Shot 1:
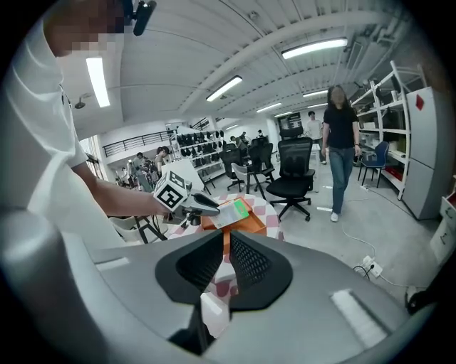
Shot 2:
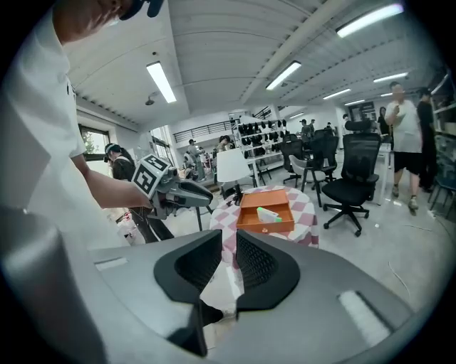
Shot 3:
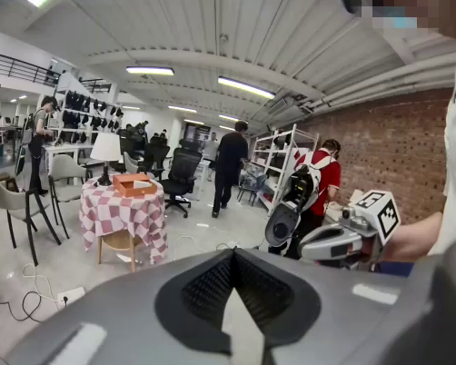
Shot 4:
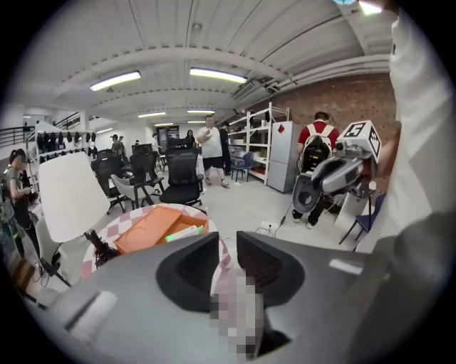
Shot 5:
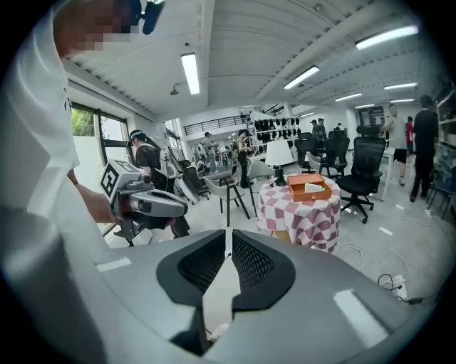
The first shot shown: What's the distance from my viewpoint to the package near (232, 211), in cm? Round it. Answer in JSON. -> {"result_cm": 33}
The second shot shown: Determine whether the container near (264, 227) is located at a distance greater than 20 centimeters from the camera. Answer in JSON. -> {"result": true}
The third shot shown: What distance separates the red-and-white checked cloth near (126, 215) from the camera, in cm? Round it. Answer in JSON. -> {"result_cm": 69}
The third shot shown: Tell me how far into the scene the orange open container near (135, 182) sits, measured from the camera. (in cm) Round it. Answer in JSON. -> {"result_cm": 83}
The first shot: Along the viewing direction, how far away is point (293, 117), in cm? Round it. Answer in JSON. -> {"result_cm": 464}
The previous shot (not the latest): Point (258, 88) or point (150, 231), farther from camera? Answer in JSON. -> {"result": "point (258, 88)"}
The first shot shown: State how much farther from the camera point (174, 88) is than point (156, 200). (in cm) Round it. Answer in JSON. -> {"result_cm": 177}
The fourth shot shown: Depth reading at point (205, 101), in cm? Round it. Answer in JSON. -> {"result_cm": 388}
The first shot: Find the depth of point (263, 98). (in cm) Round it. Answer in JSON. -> {"result_cm": 397}
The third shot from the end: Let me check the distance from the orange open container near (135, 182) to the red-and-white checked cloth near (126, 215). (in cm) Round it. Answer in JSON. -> {"result_cm": 25}
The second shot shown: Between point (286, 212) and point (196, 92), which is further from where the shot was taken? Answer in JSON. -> {"result": "point (196, 92)"}
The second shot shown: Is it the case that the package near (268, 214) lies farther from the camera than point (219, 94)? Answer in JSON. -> {"result": false}
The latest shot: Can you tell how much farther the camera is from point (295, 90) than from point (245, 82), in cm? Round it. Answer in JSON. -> {"result_cm": 54}
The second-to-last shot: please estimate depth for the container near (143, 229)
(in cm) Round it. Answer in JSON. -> {"result_cm": 30}
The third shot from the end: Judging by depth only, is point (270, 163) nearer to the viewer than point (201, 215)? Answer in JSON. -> {"result": false}
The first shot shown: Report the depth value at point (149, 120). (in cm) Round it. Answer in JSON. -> {"result_cm": 269}
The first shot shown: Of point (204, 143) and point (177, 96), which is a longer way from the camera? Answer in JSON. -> {"result": "point (204, 143)"}
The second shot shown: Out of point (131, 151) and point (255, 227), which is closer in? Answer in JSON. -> {"result": "point (255, 227)"}
